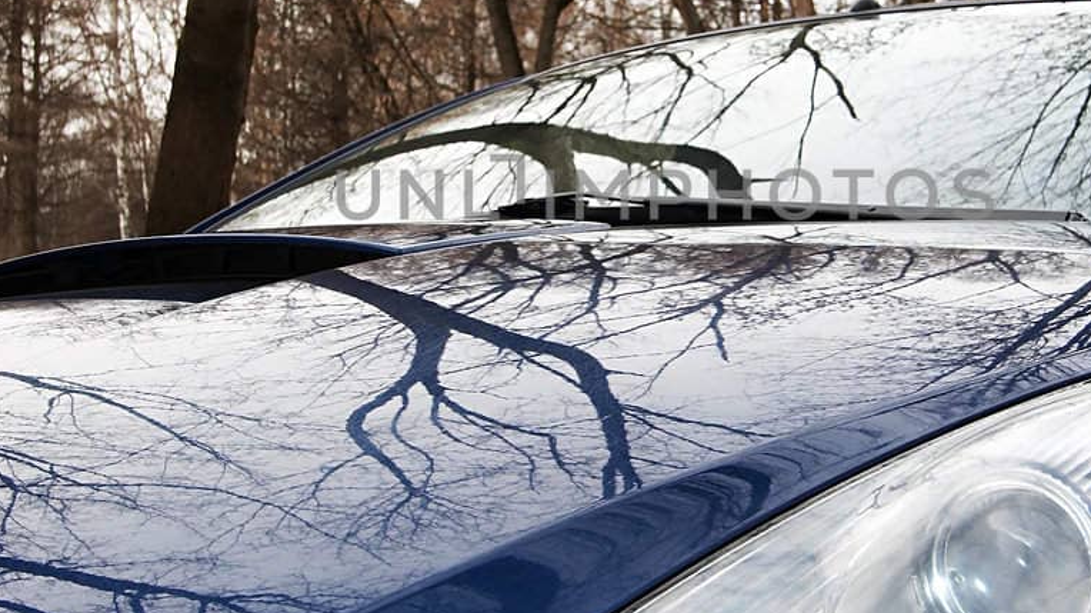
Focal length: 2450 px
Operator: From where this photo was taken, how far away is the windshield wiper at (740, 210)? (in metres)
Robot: About 2.51 m.
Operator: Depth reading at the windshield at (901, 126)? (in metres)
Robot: About 2.66 m.
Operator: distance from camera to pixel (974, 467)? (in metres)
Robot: About 1.58 m.
